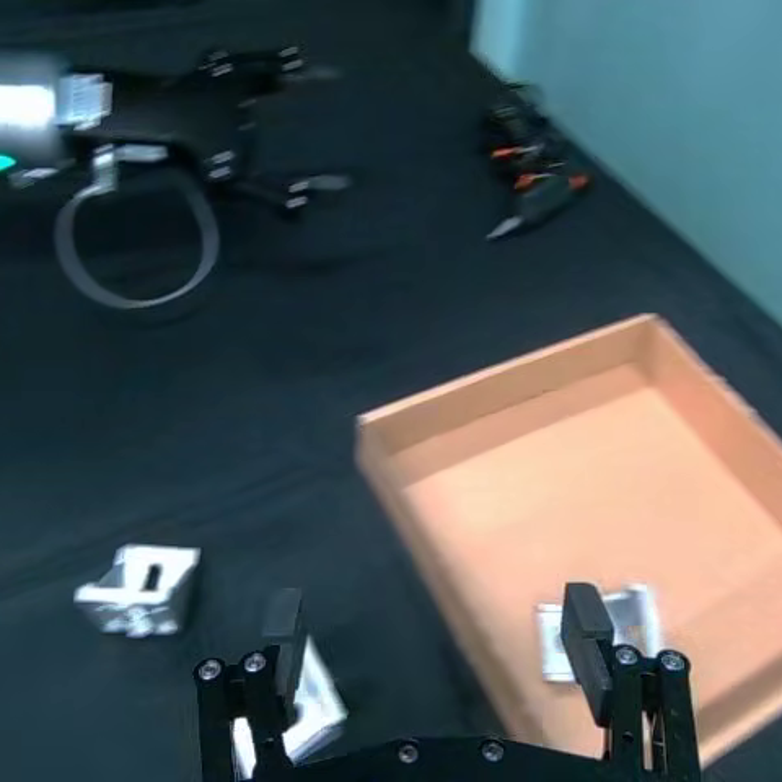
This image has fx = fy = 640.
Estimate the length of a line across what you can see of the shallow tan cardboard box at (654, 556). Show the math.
Physical size: about 20.3 cm
Opposite edges: (540, 352), (753, 731)
Apparent size = sqrt((753 - 540)^2 + (731 - 352)^2) = 435 px
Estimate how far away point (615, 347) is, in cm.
39.9
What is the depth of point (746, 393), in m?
0.42
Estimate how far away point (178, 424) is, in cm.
36.1
